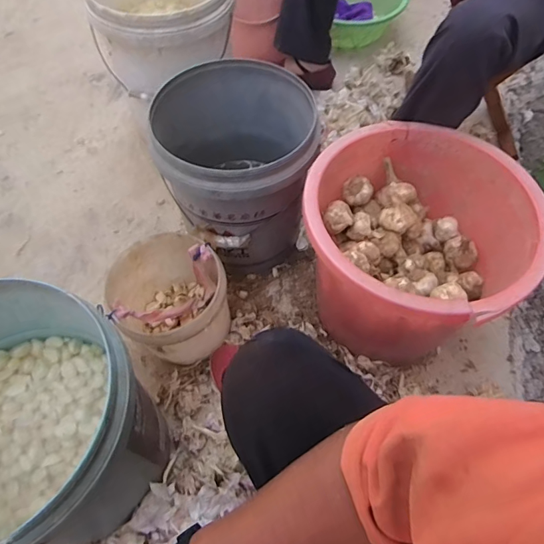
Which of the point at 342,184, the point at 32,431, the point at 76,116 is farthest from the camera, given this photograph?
the point at 76,116

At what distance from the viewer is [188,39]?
88.2 centimetres

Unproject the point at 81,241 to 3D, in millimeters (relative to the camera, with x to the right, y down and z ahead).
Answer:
(-443, -71, 1030)

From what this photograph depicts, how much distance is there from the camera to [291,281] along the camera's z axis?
0.964 meters

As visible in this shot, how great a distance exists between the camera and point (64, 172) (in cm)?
114.1

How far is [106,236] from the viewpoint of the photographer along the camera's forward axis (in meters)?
1.040

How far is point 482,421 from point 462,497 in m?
0.041

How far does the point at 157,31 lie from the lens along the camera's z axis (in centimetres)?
86.7

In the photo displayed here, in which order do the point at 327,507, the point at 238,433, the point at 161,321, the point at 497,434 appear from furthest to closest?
the point at 161,321
the point at 238,433
the point at 327,507
the point at 497,434

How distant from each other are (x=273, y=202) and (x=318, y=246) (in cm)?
19.6

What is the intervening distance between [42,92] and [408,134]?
1.093 metres

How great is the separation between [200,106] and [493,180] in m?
0.539

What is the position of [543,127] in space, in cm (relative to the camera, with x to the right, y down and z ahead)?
(73.9, -39.2, 117.7)

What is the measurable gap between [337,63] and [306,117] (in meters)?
0.742

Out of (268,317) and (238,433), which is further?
(268,317)

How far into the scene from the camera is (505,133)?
1187 millimetres

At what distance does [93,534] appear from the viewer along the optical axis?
2.211 feet

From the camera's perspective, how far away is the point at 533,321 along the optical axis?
89.1cm

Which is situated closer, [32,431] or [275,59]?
[32,431]

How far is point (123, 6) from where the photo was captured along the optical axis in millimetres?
1049

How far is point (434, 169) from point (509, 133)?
573 mm

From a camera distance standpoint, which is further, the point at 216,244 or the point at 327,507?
the point at 216,244

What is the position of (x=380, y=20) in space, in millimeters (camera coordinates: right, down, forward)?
(351, -811, 1418)
